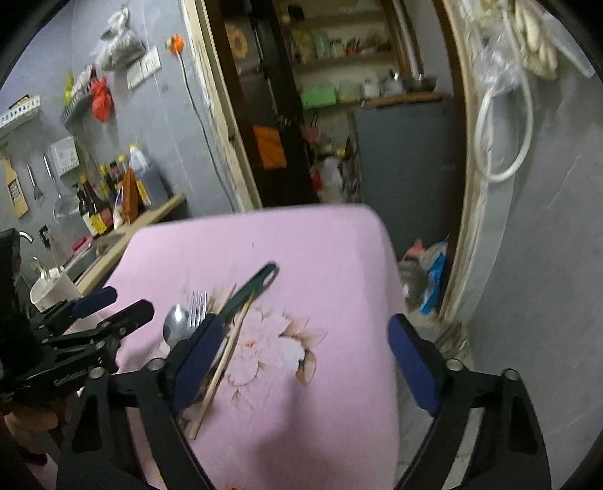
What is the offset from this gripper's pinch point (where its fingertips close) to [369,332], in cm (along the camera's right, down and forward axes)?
(5.6, 3.0, 5.5)

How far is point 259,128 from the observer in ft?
4.077

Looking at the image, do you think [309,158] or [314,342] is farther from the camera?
[309,158]

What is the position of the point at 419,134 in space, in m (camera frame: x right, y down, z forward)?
(0.474, -0.486, 0.764)

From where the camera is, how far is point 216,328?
0.100 m

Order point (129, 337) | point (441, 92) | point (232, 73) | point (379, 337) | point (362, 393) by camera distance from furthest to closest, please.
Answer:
point (441, 92)
point (232, 73)
point (129, 337)
point (379, 337)
point (362, 393)

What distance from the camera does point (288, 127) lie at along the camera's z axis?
123.2cm

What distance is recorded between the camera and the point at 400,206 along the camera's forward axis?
0.982 m

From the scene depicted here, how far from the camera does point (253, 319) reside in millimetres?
234

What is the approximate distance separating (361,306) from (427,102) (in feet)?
3.046

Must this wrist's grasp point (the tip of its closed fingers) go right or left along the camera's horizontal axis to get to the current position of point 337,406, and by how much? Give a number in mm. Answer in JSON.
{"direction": "right", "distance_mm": 24}

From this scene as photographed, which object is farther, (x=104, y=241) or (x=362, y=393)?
(x=104, y=241)

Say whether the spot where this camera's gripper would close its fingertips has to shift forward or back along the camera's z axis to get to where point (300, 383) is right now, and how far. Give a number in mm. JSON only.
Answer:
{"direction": "forward", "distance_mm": 33}

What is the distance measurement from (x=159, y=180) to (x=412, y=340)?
0.835 metres

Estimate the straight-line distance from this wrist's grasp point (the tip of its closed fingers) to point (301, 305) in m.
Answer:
0.104

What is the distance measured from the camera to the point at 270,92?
1163 mm

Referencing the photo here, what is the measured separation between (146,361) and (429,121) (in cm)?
109.0

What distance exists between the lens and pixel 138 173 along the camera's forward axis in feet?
1.975

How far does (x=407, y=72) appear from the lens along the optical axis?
113.2cm

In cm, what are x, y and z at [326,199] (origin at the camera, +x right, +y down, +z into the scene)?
(16.2, -37.9, 158.0)

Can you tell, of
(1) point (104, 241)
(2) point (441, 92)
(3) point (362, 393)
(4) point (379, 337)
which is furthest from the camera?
(2) point (441, 92)

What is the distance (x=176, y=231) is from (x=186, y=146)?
0.396 meters

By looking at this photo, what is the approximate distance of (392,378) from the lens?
0.158 m

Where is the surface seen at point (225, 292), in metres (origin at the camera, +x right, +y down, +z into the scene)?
(-0.096, 0.047, 0.277)

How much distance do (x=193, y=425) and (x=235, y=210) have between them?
2.243 ft

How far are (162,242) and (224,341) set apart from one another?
276 millimetres

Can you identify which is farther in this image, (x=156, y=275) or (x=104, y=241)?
(x=104, y=241)
